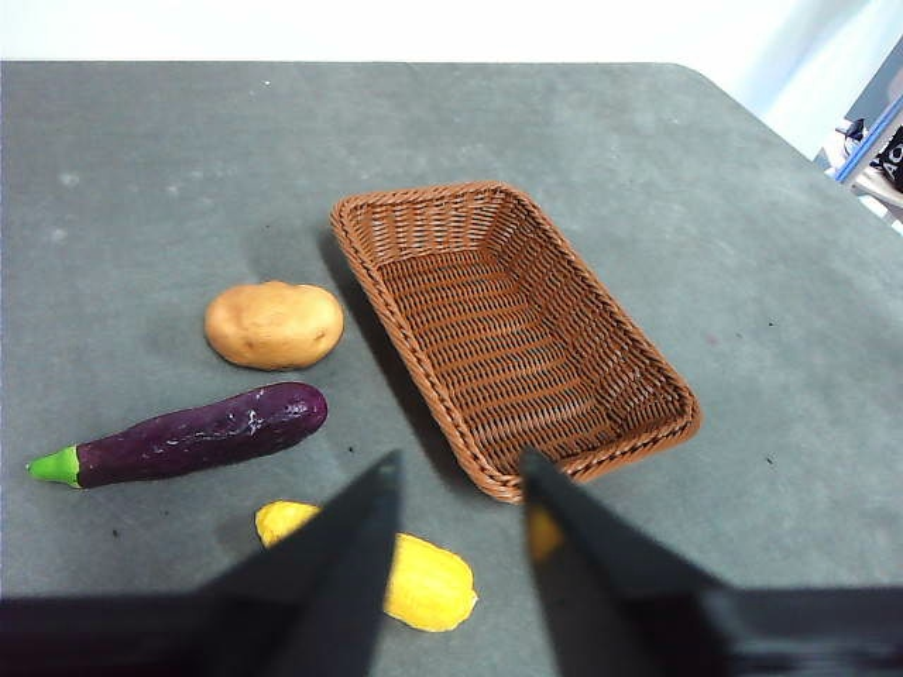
- Sliding the yellow corn straight sideways in the image until it meets the eggplant, which direction would it travel: right or left?
= left
- If paper is unrolled rightward across the image from beyond both, which of the yellow corn or the eggplant vanishes under it second?
= the yellow corn
- Scanning the photo bottom row first and moving up, which gets encountered earlier, the eggplant or the yellow corn?
= the yellow corn
